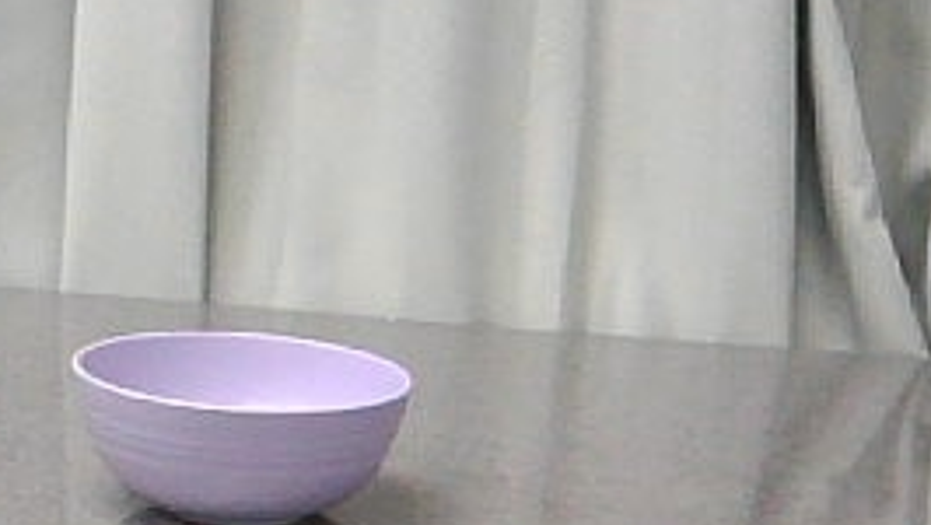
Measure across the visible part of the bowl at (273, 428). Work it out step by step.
True size ≈ 11.7 cm
Opposite edges: (89, 428), (397, 428)
Apparent size = 397 - 89 = 308 px
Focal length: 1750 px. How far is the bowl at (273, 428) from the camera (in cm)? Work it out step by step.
Depth = focal length × true size / apparent size = 1750 × 11.7 / 308 = 66.5 cm
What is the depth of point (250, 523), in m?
0.67
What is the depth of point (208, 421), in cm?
63.0
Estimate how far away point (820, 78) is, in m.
1.09
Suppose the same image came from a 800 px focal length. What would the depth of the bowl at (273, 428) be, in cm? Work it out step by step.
Depth = focal length × true size / apparent size = 800 × 11.7 / 308 = 30.4 cm
